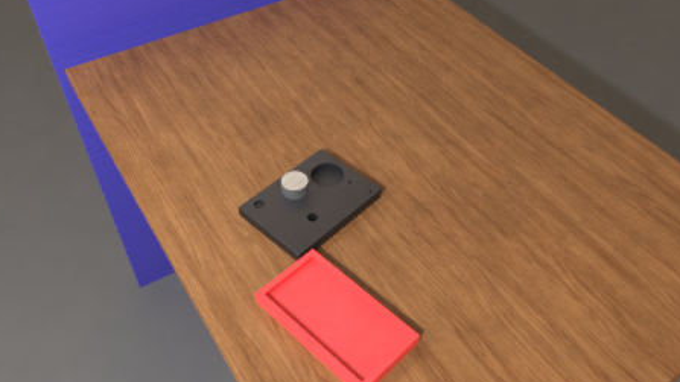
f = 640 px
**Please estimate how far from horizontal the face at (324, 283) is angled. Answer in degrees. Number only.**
1

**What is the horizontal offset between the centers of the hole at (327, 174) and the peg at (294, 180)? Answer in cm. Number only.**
4.9

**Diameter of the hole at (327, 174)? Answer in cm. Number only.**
4.4

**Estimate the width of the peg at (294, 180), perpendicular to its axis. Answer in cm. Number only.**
3.4

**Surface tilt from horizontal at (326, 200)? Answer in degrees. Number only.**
0

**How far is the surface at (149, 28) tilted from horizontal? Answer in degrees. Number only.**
90

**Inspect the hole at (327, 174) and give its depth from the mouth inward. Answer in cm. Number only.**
1.2

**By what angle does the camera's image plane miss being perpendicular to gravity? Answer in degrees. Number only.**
43

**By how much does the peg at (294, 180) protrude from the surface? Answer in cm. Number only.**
1.7

